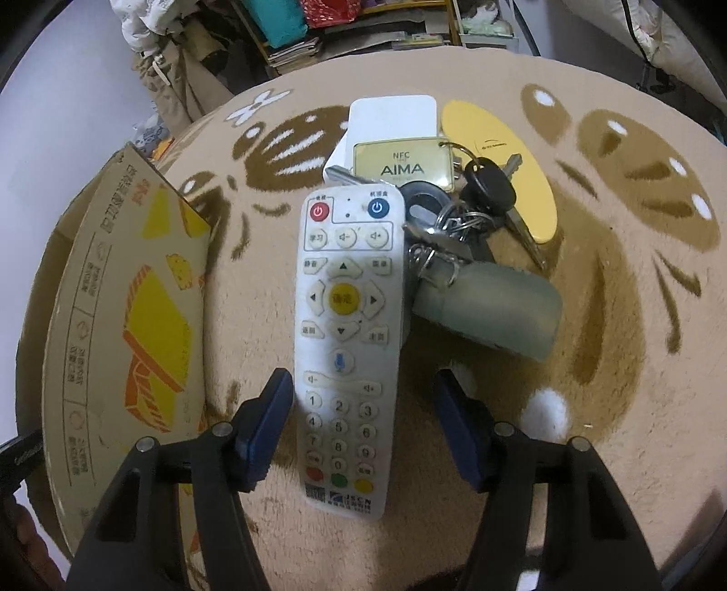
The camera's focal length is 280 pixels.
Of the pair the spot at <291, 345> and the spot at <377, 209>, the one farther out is the spot at <291, 345>.
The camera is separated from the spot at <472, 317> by 3.3 inches.
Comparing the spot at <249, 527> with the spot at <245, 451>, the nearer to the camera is the spot at <245, 451>.
